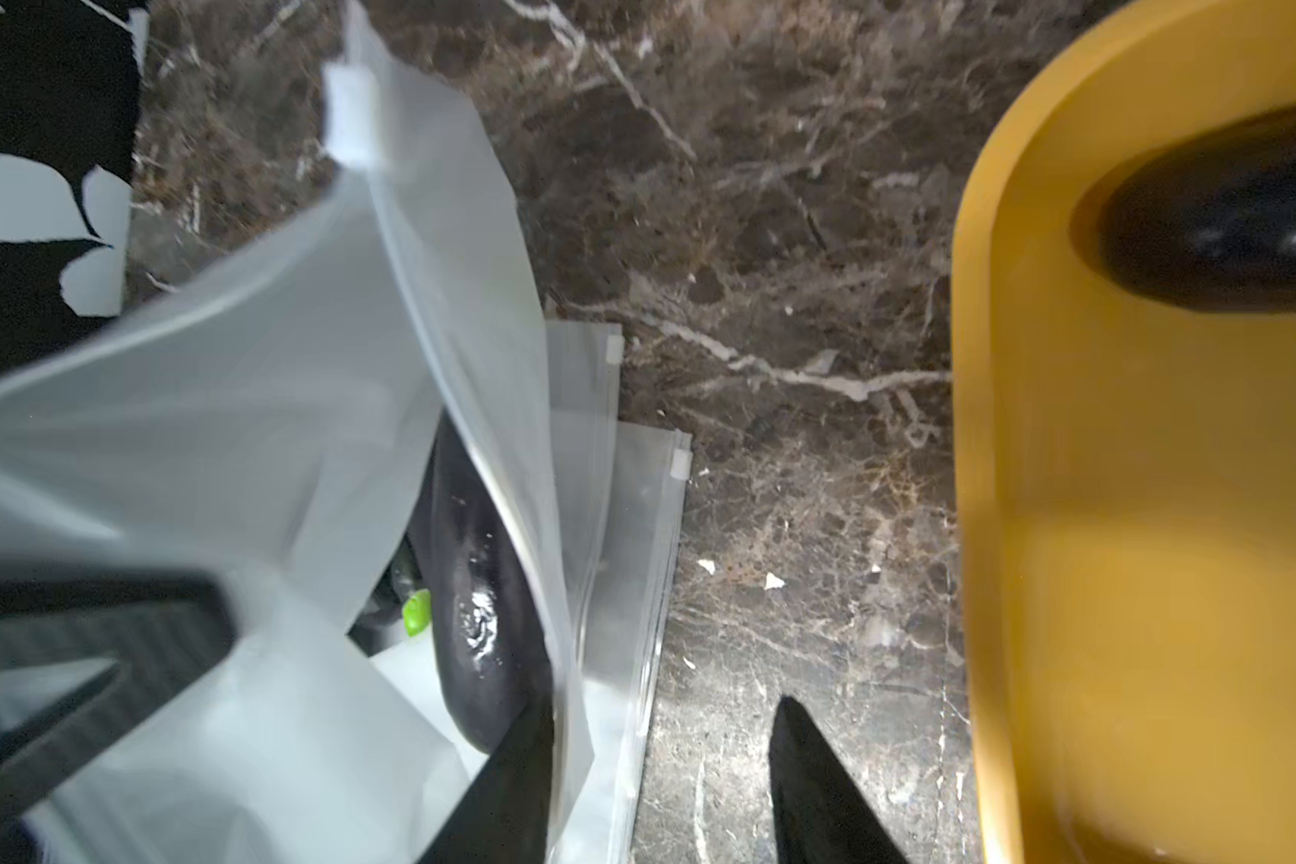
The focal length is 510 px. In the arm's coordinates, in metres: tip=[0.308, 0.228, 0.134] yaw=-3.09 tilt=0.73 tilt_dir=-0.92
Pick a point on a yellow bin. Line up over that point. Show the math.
Yellow bin: at (1114, 517)
Where the gripper would land: (790, 607)
Offset right in the image ≈ 0.100 m
Offset up in the image ≈ 0.035 m
Image right, in the arm's axes = (cos(yaw), sin(yaw)) = (cos(-3.09), sin(-3.09)) = (-0.999, -0.052)
Image up, in the arm's axes = (-sin(yaw), cos(yaw)) = (0.052, -0.999)
Move = offset right * image right + offset up * image up = 0.100 * (-0.999, -0.052) + 0.035 * (0.052, -0.999) = (-0.098, -0.040) m
New position = tip + move = (0.308, 0.228) + (-0.098, -0.040) = (0.210, 0.188) m
Length of the move = sqrt((-0.098)^2 + (-0.040)^2) = 0.106 m
Lined up before moving (within 0.02 m)? 0.106 >= 0.02, so no
